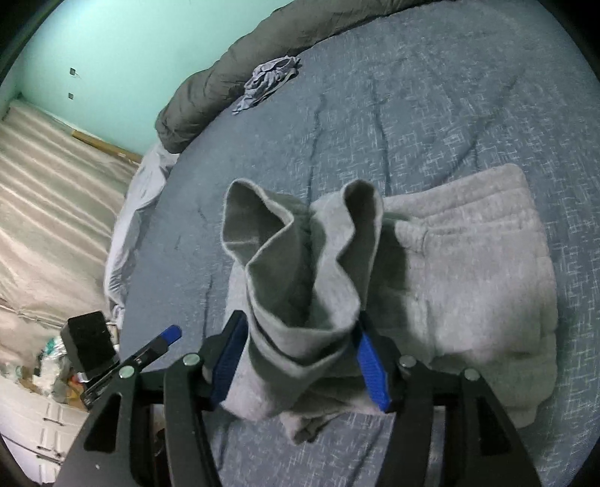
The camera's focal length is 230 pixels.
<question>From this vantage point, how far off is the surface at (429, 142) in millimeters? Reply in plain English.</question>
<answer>About 209 mm.</answer>
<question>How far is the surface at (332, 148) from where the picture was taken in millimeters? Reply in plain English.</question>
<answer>I'd estimate 307 mm.</answer>
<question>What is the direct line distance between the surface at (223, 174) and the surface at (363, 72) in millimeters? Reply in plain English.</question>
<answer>Approximately 404 mm.</answer>
